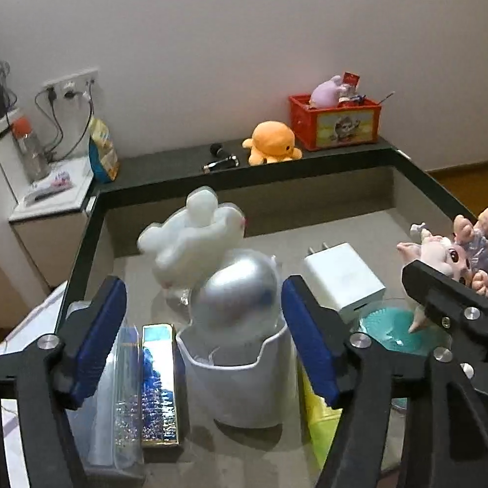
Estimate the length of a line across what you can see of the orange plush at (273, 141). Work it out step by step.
True size ≈ 18.5 cm
Opposite edges: (242, 146), (295, 138)
Apparent size = sqrt((295 - 242)^2 + (146 - 138)^2) = 54 px
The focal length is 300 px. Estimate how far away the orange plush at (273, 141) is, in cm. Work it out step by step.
Distance = focal length * true size / apparent size = 300 * 18.5 / 54 = 102.8 cm
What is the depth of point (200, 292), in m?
0.122
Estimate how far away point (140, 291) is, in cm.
22.0
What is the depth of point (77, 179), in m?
1.024
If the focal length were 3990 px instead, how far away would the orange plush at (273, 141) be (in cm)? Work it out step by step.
Distance = focal length * true size / apparent size = 3990 * 18.5 / 54 = 1366.9 cm
